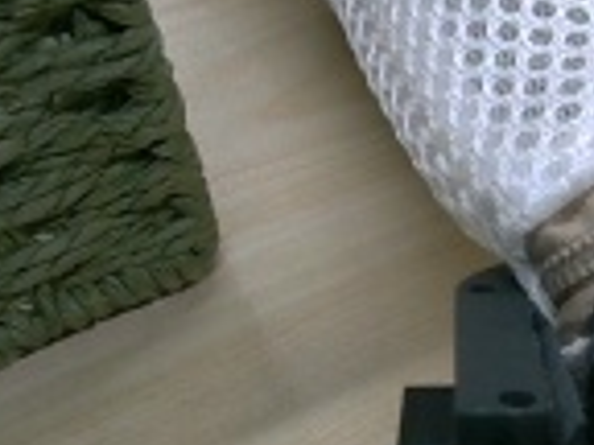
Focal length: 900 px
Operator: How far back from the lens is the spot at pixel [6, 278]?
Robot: Maybe 0.150 m.
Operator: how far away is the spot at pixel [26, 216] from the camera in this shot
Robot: The camera is 0.145 m from the spot at pixel [26, 216].
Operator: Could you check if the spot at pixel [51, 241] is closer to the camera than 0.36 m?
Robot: yes
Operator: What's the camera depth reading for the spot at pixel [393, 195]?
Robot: Depth: 0.184 m.
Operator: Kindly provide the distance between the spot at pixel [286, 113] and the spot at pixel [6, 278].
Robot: Estimated: 0.076 m.
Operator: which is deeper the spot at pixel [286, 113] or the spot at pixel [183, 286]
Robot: The spot at pixel [286, 113] is further away.
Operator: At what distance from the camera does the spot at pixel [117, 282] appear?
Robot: Somewhere near 0.160 m.
